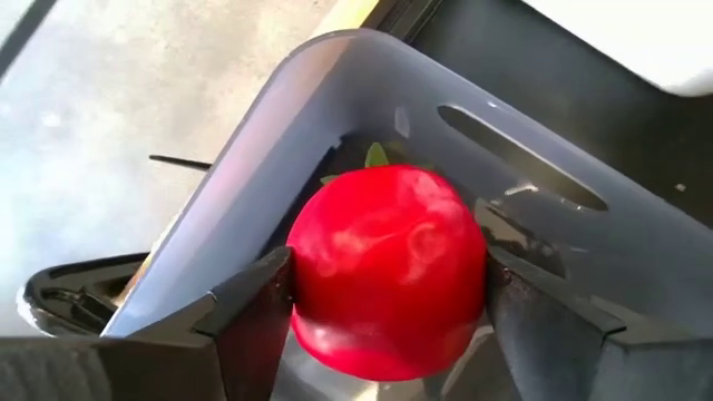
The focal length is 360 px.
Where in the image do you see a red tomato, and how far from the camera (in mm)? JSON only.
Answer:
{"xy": [389, 267], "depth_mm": 89}

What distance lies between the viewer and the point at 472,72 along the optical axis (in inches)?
6.55

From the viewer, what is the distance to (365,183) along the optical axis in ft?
0.327

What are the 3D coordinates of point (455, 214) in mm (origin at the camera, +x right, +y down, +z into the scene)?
(26, 3, 96)

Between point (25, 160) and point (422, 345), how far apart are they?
5.103 ft

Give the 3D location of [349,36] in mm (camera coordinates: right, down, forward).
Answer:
(-2, -42, 91)

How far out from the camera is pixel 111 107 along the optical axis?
112.9 centimetres

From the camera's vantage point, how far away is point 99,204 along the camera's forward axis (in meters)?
1.128

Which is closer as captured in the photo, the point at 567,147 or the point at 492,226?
the point at 567,147

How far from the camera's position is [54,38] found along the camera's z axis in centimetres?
116.5

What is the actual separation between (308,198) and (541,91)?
0.118 meters

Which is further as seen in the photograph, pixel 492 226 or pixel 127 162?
pixel 127 162

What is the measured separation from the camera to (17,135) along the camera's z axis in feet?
3.853

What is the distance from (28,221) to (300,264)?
150.4 centimetres

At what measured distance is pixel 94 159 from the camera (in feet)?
3.720

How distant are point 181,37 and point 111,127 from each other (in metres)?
0.358

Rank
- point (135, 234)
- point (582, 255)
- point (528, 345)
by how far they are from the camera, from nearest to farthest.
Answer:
point (528, 345)
point (582, 255)
point (135, 234)

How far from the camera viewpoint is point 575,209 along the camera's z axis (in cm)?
11.3
